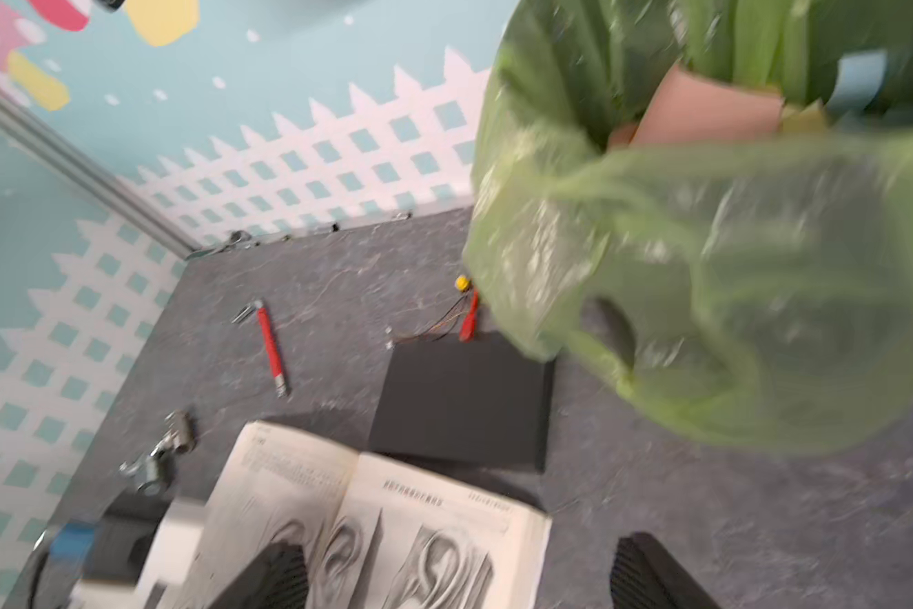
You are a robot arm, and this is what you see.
If you ran a tape measure from the lens to each object, which of the book seen at (x=424, y=553) or the pink sticky note seen at (x=696, y=110) would give the larger reading? the book
If the gripper slid straight sideways into the pink sticky note seen at (x=696, y=110), which side of the pink sticky note seen at (x=696, y=110), as the camera sees it, would take the hit, right or left? left
Horizontally in the camera view, the space between the book seen at (x=424, y=553) and the pink sticky note seen at (x=696, y=110) lies on which side of the pink sticky note seen at (x=696, y=110), left or right? left
Would turning the camera left reduce the error in centring the crinkly green-bagged bin seen at (x=769, y=283)? no
Using a camera frame where z increases straight out from the lens, is the z value of the pink sticky note seen at (x=696, y=110) larger than that of the book seen at (x=424, y=553)? no
